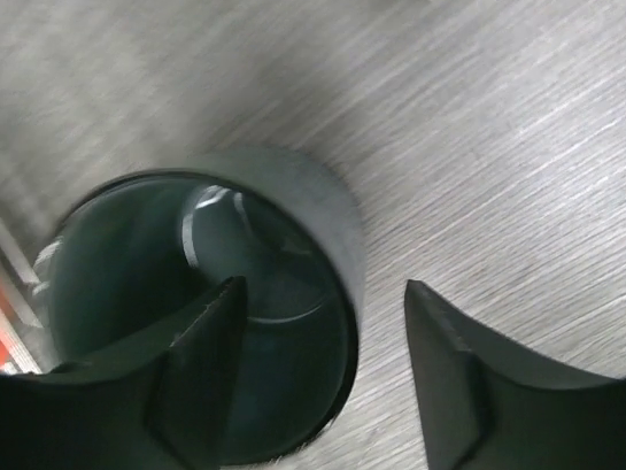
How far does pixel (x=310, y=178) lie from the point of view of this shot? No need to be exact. Pixel (x=310, y=178) sits about 15cm away.
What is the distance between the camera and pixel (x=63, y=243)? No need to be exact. Somewhere near 12cm.
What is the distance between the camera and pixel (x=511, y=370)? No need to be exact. It's 7cm away.
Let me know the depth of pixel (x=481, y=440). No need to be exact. The camera is 7cm from pixel (x=481, y=440).
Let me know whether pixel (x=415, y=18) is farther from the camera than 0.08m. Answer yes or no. yes
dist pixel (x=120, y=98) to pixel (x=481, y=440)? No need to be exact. 19cm
